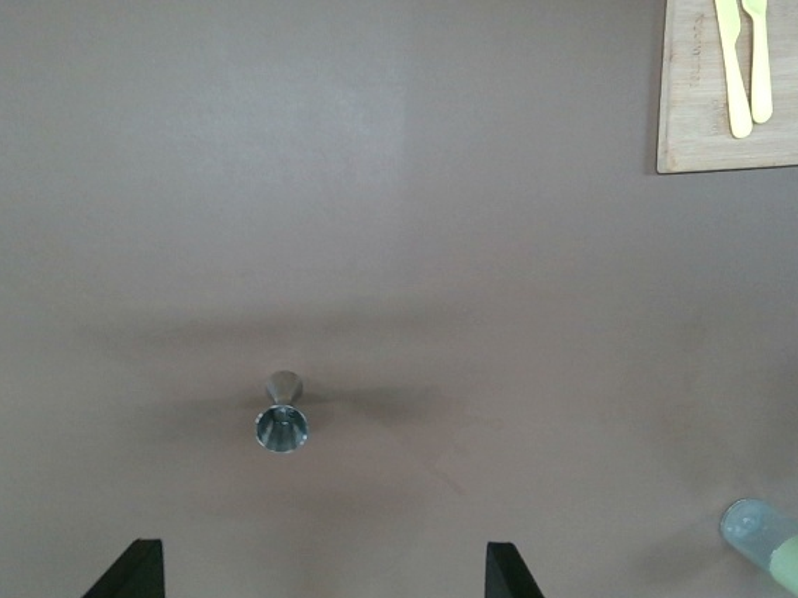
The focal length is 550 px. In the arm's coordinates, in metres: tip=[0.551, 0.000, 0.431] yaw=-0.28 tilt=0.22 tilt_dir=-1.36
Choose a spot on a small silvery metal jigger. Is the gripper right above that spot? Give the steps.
Small silvery metal jigger: at (280, 428)
Spot straight below the gripper: (308, 290)
Gap right in the image ≈ -0.032 m
Gap up in the image ≈ -0.108 m
Image right, in the arm's axes = (cos(yaw), sin(yaw)) = (cos(-0.28), sin(-0.28)) = (0.961, -0.276)
Image up, in the arm's axes = (-sin(yaw), cos(yaw)) = (0.276, 0.961)
Move = gap right * image right + gap up * image up = -0.032 * (0.961, -0.276) + (-0.108) * (0.276, 0.961) = (-0.061, -0.095) m
New position = tip + move = (0.551, 0.000) + (-0.061, -0.095) = (0.490, -0.095) m
Distance to move = sqrt((-0.061)^2 + (-0.095)^2) = 0.113 m
Lined up (within 0.02 m)? 0.113 >= 0.02, so no
